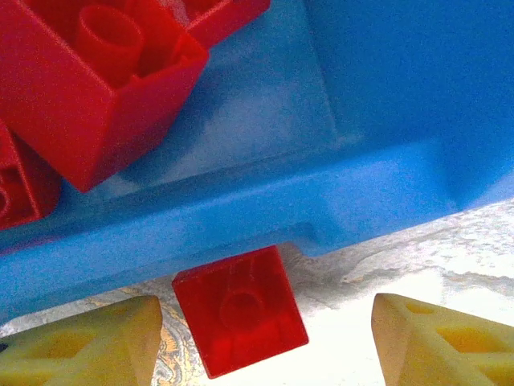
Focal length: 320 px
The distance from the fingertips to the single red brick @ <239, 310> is 0.8 cm.
